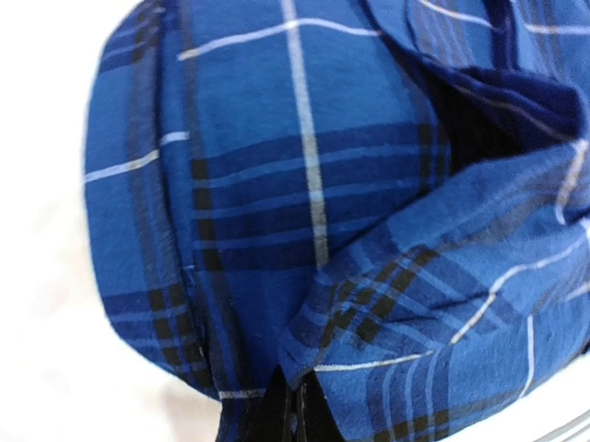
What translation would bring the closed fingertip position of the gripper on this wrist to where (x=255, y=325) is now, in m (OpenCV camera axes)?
(-0.013, -0.015, 0.010)

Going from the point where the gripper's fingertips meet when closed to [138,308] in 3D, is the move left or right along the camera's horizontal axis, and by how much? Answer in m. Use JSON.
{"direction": "left", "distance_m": 0.059}

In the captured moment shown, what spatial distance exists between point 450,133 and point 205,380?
5.40 inches

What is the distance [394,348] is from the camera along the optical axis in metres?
0.114

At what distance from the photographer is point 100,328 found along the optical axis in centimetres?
13.0

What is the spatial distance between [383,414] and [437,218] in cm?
9.1

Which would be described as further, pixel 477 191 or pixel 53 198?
pixel 53 198

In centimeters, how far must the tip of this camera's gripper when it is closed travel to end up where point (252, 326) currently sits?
2.3

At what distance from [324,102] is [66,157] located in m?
0.124

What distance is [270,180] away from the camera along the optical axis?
106 millimetres

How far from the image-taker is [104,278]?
0.358 feet

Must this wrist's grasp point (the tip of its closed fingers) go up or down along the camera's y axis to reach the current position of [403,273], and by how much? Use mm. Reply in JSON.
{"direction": "up", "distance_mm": 32}

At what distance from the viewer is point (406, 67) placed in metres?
0.112

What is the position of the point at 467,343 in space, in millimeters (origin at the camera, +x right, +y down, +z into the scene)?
(81, 59, 121)

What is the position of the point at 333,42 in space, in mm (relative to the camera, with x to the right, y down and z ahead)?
(16, -67, 108)

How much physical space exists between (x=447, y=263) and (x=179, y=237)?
0.102 meters

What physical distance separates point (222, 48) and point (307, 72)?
0.111ft

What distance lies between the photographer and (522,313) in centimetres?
12.3

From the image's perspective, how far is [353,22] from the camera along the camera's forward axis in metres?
0.110

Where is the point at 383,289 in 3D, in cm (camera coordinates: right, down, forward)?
(3.3, 2.7, 10.9)

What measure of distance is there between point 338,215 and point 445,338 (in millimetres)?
74

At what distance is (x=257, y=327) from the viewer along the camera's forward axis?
0.337 feet

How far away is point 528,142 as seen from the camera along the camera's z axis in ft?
0.355

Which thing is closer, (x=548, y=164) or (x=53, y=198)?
(x=548, y=164)
